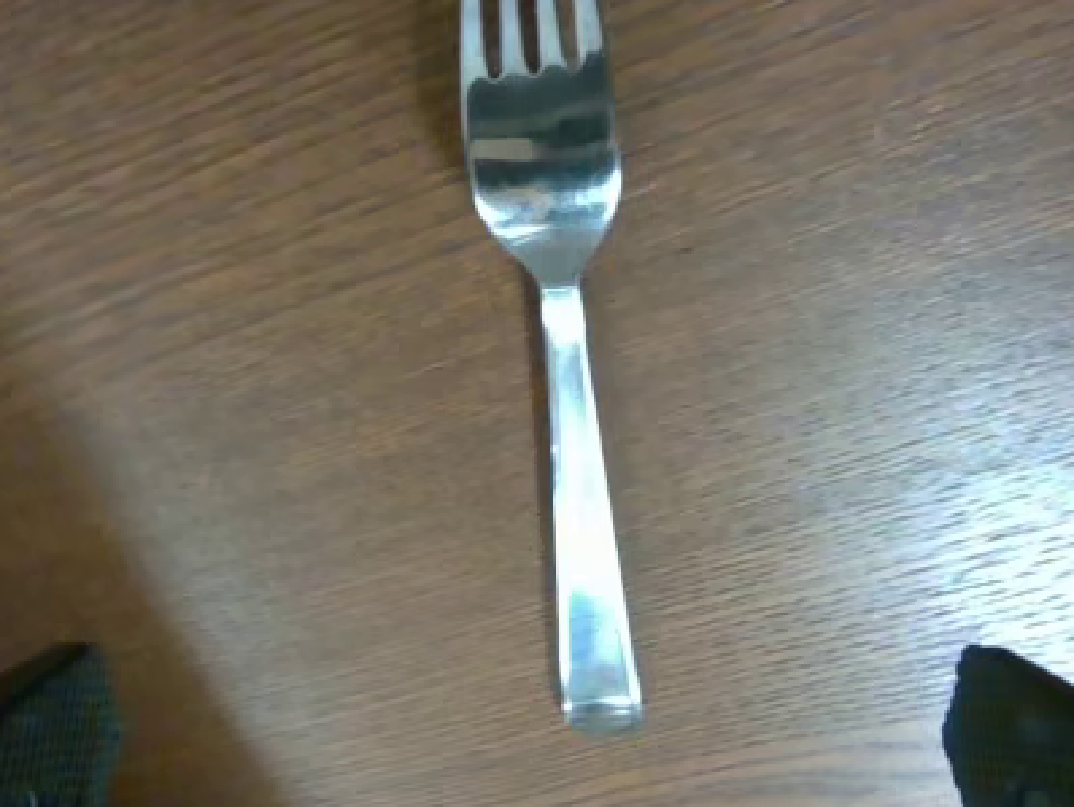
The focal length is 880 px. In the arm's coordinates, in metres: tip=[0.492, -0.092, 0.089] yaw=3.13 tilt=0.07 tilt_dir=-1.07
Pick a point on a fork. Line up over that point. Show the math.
Fork: pixel (538, 112)
Spot straight below the gripper: (539, 371)
Error right in the picture ≈ -0.001 m
Error up in the picture ≈ 0.053 m
Picture right, in the arm's axes = (cos(yaw), sin(yaw)) = (cos(3.13), sin(3.13)) = (-1.000, 0.012)
Picture up, in the arm's axes = (-sin(yaw), cos(yaw)) = (-0.012, -1.000)
Move = error right × picture right + error up × picture up = -0.001 × (-1.000, 0.012) + 0.053 × (-0.012, -1.000) = (0.000, -0.053) m
New position = tip + move = (0.492, -0.092) + (0.000, -0.053) = (0.492, -0.145) m
Distance to move = √(0.000² + (-0.053)²) = 0.053 m
Lined up before moving (within 0.02 m)? 0.053 ≥ 0.02, so no
